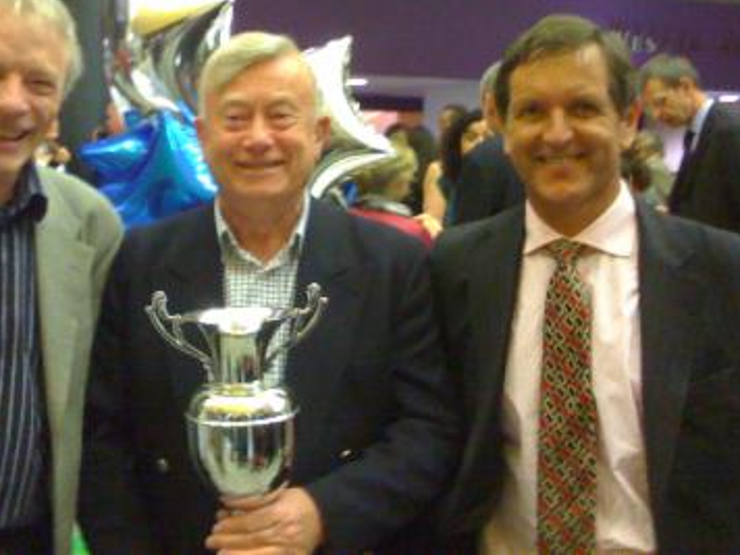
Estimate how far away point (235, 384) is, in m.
2.12
